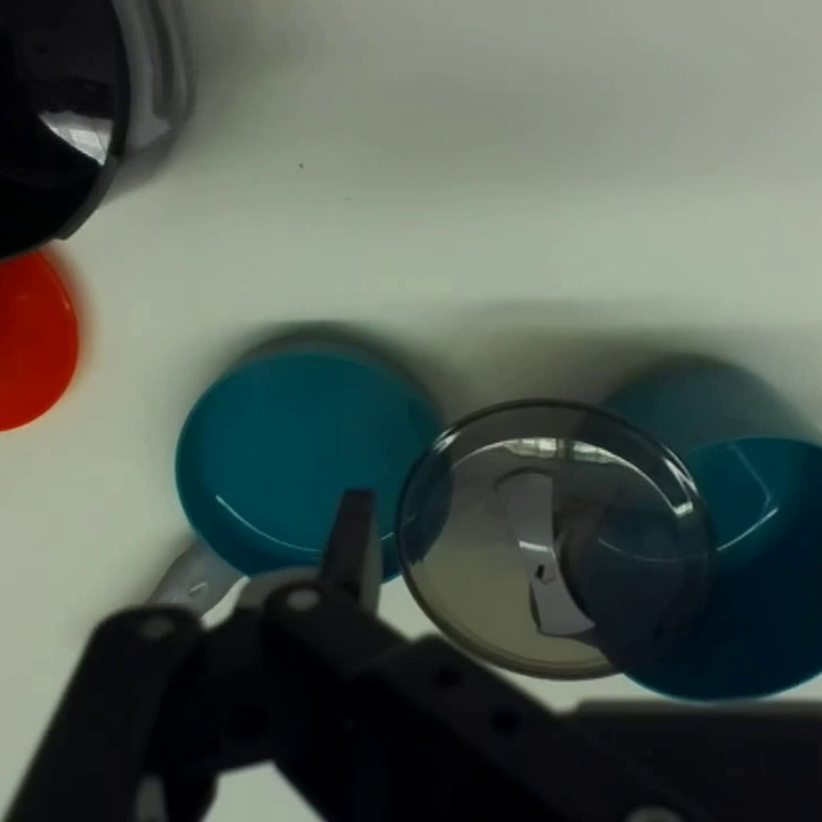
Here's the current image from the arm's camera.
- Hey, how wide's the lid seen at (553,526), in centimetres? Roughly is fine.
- To fit around the lid seen at (553,526), the fingers should spread 11 centimetres.
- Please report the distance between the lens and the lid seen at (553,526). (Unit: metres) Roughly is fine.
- In this image, the depth of the lid seen at (553,526) is roughly 0.29 metres.
